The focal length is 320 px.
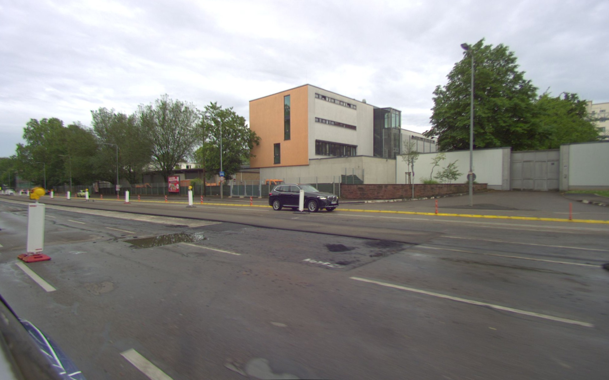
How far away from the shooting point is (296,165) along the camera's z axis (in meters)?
42.1

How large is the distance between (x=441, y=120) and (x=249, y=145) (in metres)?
26.6

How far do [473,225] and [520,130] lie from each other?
1143 inches

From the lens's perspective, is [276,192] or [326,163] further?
[326,163]

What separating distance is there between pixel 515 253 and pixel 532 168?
3082cm

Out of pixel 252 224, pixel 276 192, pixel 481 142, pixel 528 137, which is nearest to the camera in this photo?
pixel 252 224

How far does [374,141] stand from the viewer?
52.9 meters

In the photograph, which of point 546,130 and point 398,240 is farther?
point 546,130

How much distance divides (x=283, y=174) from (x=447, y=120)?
21410mm

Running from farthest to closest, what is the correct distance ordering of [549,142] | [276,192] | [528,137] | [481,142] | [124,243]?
1. [549,142]
2. [528,137]
3. [481,142]
4. [276,192]
5. [124,243]

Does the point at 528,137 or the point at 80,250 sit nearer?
the point at 80,250

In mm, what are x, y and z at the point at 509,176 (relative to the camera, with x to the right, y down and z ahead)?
(21476, -1224, 32408)

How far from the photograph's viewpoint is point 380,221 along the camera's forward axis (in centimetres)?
1301

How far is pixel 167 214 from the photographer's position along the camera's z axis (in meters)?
19.7

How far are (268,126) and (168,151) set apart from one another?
23.3 m

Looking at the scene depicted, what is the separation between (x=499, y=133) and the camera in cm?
3597

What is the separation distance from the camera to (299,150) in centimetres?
4162

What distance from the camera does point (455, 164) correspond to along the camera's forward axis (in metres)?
36.0

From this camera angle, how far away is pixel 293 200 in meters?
18.7

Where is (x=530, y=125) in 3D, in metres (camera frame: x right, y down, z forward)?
(24.42, -6.49, 33.53)

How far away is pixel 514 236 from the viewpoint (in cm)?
896

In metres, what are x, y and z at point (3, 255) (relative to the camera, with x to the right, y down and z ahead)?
(-7.45, 1.63, 7.97)

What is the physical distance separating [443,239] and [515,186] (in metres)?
29.8
